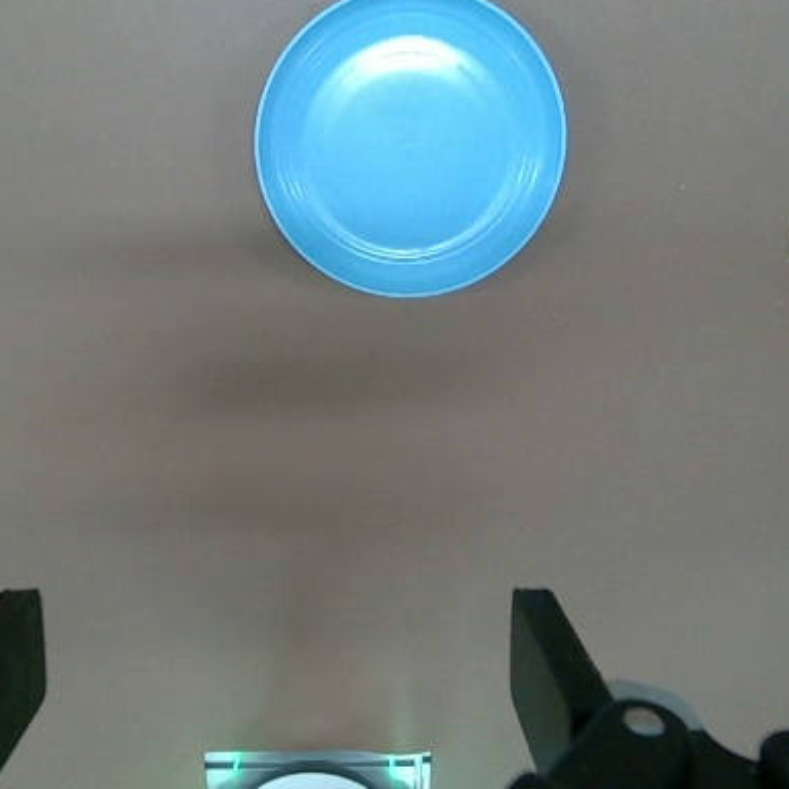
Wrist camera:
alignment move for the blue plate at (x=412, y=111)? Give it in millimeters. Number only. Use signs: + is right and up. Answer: (+63, +157)
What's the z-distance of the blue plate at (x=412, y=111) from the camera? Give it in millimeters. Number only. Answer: 515
